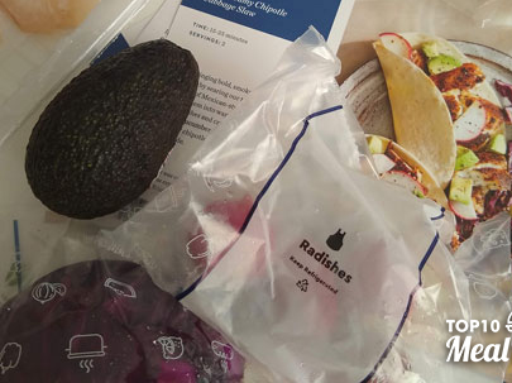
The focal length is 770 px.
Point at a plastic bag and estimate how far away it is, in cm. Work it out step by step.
Pixel: (312, 239)
Endpoints: (191, 167), (502, 368)
Size in pixels = √((502 - 191)² + (368 - 167)²) = 370 px
Real size ≈ 17.7 cm
Depth = focal length · real size / size in pixels = 770 · 17.7 / 370 = 36.8 cm
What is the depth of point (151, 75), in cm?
37.8
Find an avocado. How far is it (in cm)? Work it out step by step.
Pixel: (111, 129)
Endpoints: (44, 204), (185, 49)
Size in pixels = √((185 - 44)² + (204 - 49)²) = 210 px
Real size ≈ 10.1 cm
Depth = focal length · real size / size in pixels = 770 · 10.1 / 210 = 37.0 cm
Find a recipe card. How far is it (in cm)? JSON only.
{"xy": [250, 20], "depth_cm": 45.5}
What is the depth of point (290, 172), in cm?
37.8
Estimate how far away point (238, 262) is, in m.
0.37
